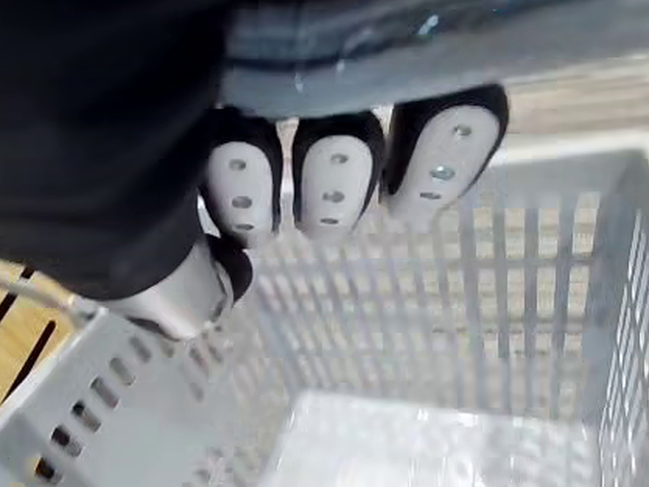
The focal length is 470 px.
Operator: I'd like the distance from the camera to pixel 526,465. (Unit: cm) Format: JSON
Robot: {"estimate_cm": 32.0}
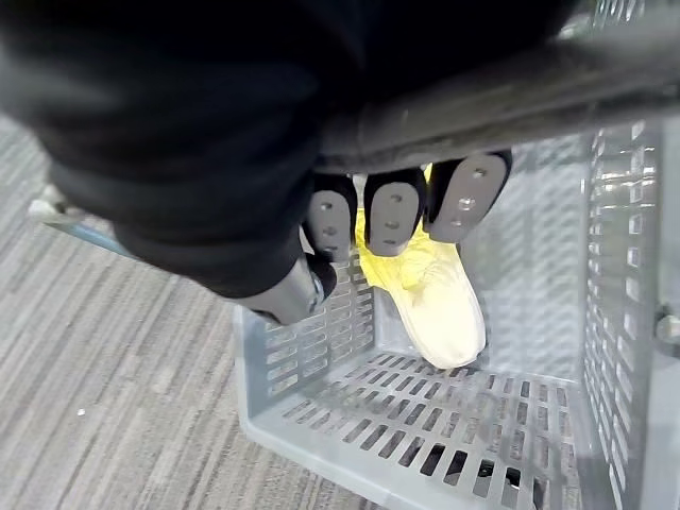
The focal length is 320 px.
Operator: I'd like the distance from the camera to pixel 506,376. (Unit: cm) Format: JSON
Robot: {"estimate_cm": 30.5}
